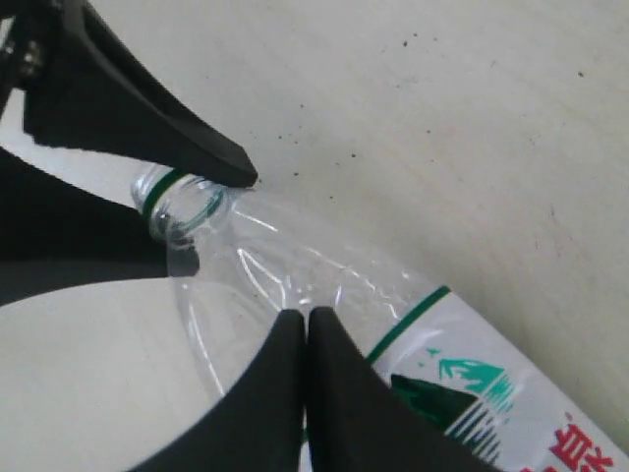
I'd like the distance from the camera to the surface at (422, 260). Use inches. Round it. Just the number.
6
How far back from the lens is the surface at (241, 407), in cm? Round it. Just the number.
7
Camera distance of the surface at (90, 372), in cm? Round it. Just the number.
22
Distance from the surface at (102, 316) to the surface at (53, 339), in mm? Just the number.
38
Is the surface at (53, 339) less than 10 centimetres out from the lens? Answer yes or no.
no
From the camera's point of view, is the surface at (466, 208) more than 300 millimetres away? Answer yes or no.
no
